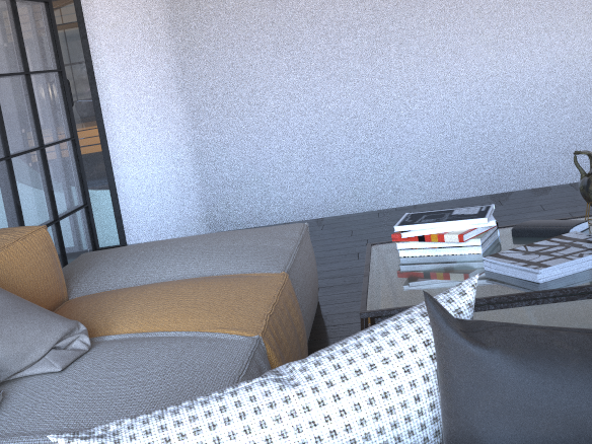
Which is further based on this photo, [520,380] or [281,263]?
[281,263]

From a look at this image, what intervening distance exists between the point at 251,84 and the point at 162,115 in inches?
24.6

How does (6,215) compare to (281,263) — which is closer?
(281,263)

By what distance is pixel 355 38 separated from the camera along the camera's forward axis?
5595 millimetres

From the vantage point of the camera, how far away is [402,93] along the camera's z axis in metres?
5.64

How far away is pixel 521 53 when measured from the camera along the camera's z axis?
552 cm

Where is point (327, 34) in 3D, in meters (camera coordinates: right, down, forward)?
(0.20, -1.17, 5.61)

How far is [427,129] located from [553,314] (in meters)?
3.16

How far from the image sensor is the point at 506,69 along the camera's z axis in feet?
18.2

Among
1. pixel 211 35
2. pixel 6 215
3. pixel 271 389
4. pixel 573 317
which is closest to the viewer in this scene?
pixel 271 389

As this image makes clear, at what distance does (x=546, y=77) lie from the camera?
5.53 metres

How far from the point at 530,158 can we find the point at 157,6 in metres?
2.53

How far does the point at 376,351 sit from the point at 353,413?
71 mm

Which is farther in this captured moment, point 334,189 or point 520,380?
point 334,189

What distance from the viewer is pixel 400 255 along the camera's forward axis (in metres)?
2.68

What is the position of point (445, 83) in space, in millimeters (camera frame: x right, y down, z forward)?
(918, -855, 5595)

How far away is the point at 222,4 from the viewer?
563cm

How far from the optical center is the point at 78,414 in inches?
70.0

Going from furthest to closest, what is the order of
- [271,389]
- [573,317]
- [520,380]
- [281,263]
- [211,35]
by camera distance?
[211,35]
[281,263]
[573,317]
[271,389]
[520,380]

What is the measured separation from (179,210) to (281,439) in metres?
5.08

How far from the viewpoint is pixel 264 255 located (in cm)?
320

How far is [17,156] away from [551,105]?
3.22m

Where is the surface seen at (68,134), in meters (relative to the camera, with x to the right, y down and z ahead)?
(-1.23, -0.48, 4.79)
